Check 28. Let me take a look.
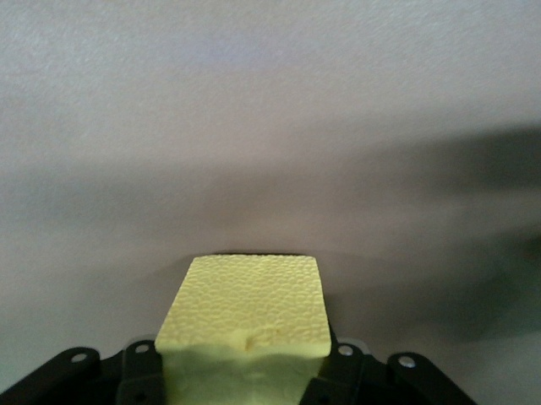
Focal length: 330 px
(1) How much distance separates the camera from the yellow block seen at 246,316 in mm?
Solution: 115
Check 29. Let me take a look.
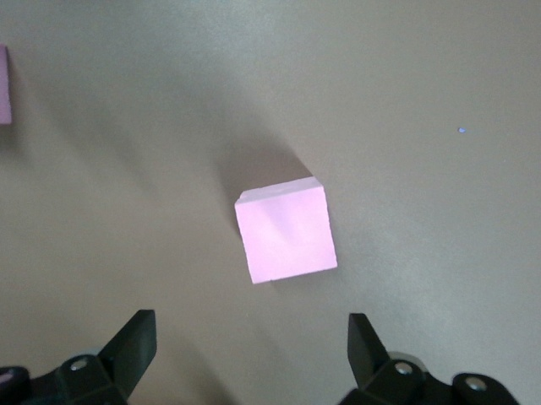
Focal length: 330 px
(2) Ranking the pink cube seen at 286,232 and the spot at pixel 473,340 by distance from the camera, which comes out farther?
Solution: spot at pixel 473,340
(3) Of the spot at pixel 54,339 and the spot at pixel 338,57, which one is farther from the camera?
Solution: spot at pixel 54,339
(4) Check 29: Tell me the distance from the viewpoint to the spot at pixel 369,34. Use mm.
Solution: 254
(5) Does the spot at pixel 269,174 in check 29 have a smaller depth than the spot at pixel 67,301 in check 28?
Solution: No.
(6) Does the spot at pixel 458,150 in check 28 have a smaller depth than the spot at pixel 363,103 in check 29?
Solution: Yes.
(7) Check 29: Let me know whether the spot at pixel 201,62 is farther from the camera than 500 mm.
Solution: No.
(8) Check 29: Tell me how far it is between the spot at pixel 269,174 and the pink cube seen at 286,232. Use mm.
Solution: 70
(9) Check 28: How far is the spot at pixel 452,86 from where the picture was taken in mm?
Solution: 138
